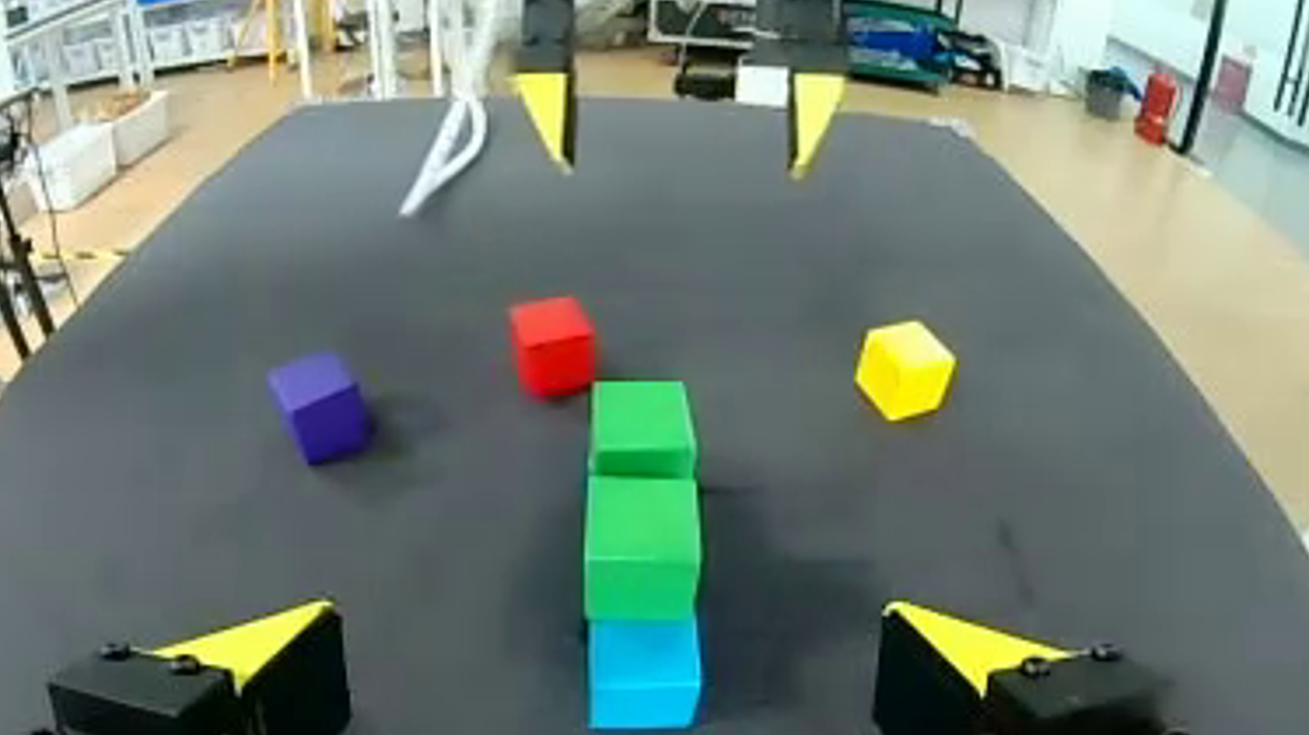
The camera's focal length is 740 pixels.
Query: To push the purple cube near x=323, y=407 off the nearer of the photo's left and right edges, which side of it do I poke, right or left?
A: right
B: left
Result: A
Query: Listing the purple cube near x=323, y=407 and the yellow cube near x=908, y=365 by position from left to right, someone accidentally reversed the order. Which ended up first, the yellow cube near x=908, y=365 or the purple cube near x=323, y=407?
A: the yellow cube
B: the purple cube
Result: A
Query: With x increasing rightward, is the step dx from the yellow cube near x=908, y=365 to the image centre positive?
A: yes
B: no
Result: B
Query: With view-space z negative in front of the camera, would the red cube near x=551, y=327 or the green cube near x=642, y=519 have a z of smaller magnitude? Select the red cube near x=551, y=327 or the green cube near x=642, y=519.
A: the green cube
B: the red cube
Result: A
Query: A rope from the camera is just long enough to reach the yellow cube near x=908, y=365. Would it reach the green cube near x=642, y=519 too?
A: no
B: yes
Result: B
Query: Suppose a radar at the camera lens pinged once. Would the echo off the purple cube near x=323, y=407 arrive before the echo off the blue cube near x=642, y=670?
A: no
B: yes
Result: A
